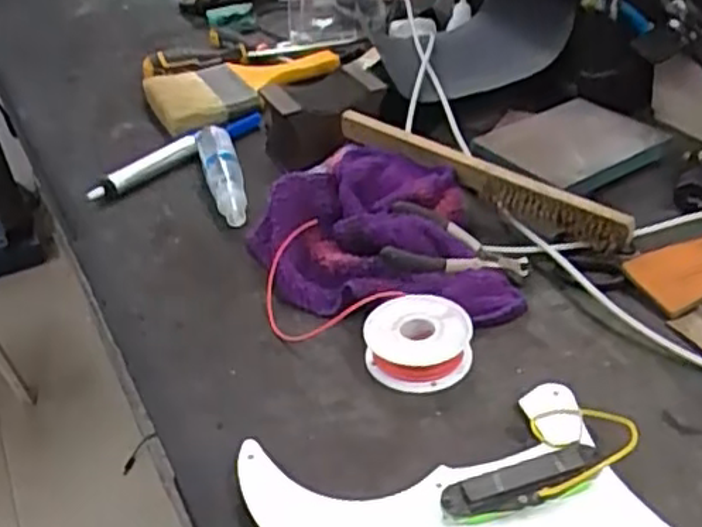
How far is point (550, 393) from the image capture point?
44.2cm

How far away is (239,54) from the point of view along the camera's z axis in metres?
0.859

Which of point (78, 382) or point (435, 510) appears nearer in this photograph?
point (435, 510)

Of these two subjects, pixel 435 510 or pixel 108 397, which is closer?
pixel 435 510

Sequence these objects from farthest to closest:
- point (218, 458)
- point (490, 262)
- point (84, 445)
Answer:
point (84, 445) → point (490, 262) → point (218, 458)

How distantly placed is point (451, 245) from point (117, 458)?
1.092 m

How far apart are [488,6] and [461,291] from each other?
0.451 m

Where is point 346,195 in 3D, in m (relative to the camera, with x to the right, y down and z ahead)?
(-0.003, -0.050, 0.592)

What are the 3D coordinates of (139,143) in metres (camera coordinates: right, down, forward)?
(-0.205, -0.116, 0.777)

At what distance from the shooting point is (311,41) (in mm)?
920

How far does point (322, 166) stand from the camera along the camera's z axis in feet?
2.039

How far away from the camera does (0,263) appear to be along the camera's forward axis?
1.890 m

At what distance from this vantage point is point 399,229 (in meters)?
0.543

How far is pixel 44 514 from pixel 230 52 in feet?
3.200

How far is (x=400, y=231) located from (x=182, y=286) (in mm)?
155

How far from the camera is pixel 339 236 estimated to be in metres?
0.563

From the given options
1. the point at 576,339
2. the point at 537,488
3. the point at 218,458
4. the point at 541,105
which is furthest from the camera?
the point at 541,105

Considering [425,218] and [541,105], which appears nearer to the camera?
[425,218]

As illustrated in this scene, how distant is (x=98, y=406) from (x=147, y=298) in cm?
114.2

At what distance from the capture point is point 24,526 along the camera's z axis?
1.429 meters

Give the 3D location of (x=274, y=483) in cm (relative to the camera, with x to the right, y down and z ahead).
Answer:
(-3.7, 10.8, 39.6)

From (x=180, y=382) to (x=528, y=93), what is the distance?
16.65 inches

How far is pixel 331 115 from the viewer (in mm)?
661
